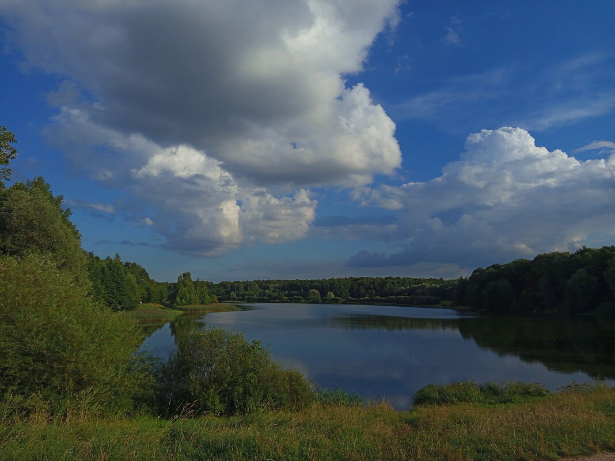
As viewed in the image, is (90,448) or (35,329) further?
(35,329)

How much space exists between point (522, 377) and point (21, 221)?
3057cm

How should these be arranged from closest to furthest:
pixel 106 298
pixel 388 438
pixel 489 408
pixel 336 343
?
pixel 388 438
pixel 489 408
pixel 336 343
pixel 106 298

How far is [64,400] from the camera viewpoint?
10.7 m

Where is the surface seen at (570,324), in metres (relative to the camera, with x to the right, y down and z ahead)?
(30.65, 11.01, 48.31)

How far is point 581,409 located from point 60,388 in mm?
13555

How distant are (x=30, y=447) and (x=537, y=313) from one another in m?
78.1

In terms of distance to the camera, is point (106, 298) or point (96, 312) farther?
point (106, 298)

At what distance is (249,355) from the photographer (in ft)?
49.7

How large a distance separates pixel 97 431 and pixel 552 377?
70.5ft

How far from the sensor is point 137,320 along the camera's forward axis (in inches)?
622

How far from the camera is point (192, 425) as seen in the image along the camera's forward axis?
8.37m

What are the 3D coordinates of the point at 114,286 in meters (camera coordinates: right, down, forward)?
(-27.24, 7.90, 58.59)

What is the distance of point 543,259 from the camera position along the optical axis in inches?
3039

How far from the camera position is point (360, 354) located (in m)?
30.1

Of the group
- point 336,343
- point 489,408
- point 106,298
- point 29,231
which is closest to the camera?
point 489,408

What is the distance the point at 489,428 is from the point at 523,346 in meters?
28.7

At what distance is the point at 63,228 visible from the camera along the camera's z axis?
29.1 meters

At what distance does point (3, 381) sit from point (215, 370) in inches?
252

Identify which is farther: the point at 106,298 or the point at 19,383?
the point at 106,298

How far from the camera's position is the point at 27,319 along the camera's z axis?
10945 millimetres

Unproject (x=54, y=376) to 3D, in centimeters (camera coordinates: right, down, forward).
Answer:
(-664, 383, 1090)

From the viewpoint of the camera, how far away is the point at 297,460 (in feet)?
20.0
